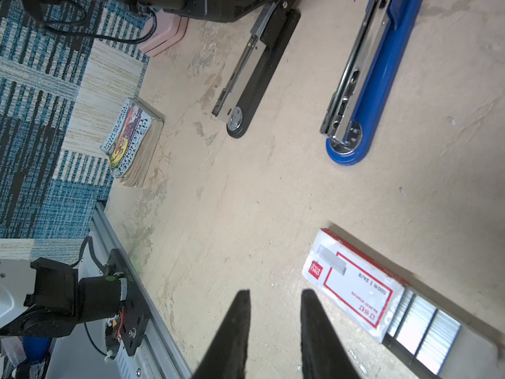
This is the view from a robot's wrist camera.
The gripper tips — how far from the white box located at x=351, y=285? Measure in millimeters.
Estimated at 100 millimeters.
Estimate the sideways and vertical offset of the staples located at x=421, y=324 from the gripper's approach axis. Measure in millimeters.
The in-plane displacement from the gripper axis to the staples located at x=421, y=324 amounts to 90 millimeters to the right and 59 millimeters down.
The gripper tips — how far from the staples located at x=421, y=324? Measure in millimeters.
Estimated at 112 millimeters.
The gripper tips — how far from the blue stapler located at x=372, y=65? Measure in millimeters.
Estimated at 167 millimeters.
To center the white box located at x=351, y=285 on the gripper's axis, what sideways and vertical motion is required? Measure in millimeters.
Go 55 millimeters to the right and 61 millimeters down.
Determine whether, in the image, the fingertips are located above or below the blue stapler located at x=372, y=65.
The fingertips appear below the blue stapler located at x=372, y=65 in the image.
